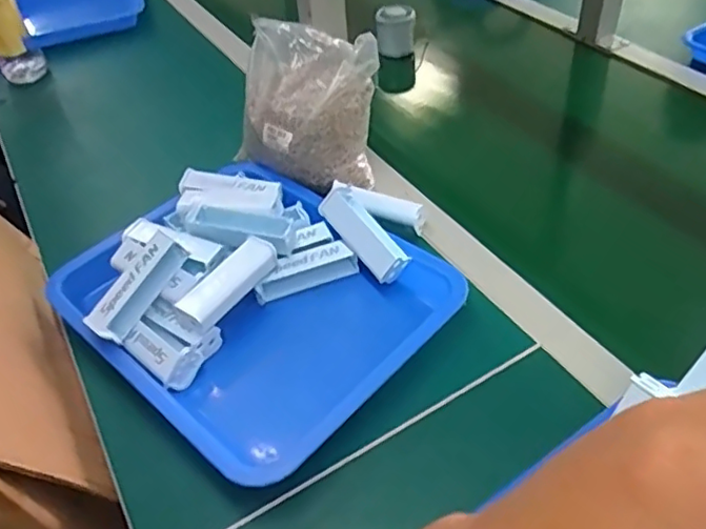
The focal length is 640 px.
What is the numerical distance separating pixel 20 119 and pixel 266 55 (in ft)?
1.491

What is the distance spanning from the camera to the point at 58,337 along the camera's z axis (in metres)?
0.584

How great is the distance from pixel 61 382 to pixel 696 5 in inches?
44.18

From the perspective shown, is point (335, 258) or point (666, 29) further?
point (666, 29)

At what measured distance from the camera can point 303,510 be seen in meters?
0.478

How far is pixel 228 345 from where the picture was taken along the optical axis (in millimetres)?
590

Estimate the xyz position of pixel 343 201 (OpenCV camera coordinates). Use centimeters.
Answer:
(-0.9, -6.0, 61.2)

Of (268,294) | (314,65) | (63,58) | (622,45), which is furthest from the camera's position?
(63,58)

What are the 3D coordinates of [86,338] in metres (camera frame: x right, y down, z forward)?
(-0.239, 0.066, 0.575)

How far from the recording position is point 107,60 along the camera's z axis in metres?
1.021

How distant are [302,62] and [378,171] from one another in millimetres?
145

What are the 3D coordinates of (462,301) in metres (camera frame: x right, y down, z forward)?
(0.093, 0.031, 0.546)

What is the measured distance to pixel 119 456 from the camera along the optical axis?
0.587 m

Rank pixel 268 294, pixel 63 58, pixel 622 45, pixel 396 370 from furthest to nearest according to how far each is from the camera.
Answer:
pixel 63 58 → pixel 622 45 → pixel 268 294 → pixel 396 370

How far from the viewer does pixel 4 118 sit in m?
0.917

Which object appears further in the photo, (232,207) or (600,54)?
(600,54)

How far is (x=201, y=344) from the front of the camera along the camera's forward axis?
543 millimetres

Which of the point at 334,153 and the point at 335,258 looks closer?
the point at 335,258

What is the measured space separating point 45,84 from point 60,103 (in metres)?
0.110

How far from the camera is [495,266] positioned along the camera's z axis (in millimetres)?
635

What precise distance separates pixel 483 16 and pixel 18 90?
1321mm

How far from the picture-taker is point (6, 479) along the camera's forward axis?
1.355 ft

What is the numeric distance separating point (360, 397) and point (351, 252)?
170mm
